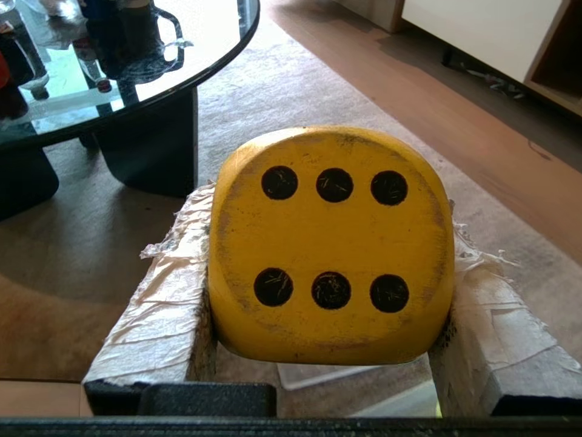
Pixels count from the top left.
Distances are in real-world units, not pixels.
straight-line distance the spot at pixel <563, 73> to the spot at pixel <25, 53> = 1447 mm
the spot at pixel <293, 116> range from camera = 1296 mm
depth at the spot at pixel <25, 53> = 632 mm
the spot at pixel <563, 73> depth from viewpoint = 1239 mm
measured depth of the spot at pixel <66, 300> = 816 mm
camera depth of the spot at pixel <143, 176> = 1001 mm
proximity winner the spot at pixel <516, 162> vs the spot at pixel <162, 175> = the spot at pixel <162, 175>
the spot at pixel <66, 300> / the spot at pixel <143, 176> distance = 352 mm
